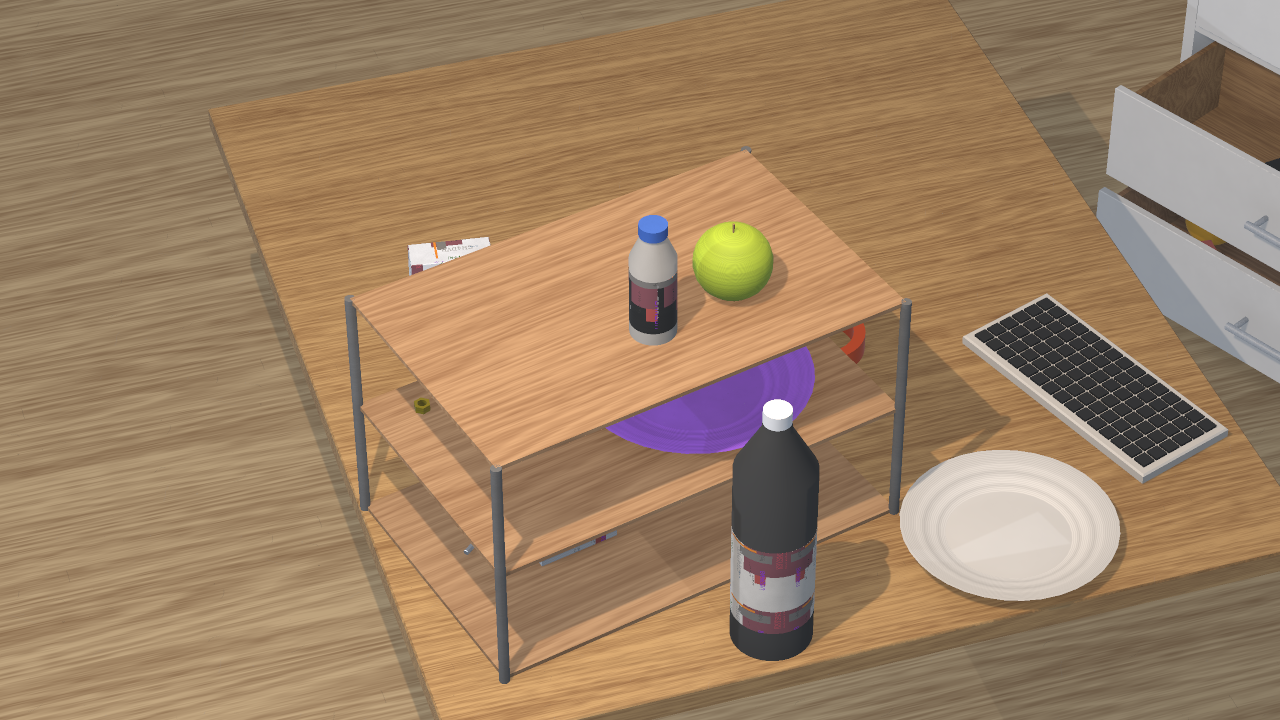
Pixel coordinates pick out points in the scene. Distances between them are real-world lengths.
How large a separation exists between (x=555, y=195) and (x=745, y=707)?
76.5 centimetres

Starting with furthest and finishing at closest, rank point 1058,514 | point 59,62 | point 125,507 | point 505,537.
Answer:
point 59,62
point 125,507
point 1058,514
point 505,537

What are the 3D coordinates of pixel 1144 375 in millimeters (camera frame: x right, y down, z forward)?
(573, 18, 3905)

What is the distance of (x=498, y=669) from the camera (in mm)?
3573

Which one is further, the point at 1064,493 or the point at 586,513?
the point at 1064,493

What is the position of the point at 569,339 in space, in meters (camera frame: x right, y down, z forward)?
(-0.072, -0.021, 3.523)

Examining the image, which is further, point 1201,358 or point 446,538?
point 1201,358

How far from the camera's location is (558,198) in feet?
13.730

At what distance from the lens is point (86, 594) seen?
4667mm

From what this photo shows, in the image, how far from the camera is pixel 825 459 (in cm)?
381.7

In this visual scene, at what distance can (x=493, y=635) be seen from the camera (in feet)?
11.843

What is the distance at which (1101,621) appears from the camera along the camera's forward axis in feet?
15.161

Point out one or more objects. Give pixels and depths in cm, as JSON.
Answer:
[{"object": "keyboard", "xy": [1095, 388], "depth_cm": 388.8}]

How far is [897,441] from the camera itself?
12.093ft

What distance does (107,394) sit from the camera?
4980 millimetres

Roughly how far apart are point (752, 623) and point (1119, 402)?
0.573 metres

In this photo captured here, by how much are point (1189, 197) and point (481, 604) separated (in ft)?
4.803

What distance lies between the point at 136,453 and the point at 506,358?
150.5 cm
